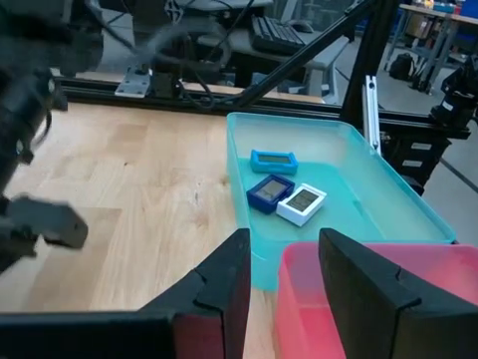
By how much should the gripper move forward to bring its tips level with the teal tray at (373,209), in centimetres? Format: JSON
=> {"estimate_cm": 26.4}
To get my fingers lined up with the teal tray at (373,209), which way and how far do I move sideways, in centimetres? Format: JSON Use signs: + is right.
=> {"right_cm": 13.6}
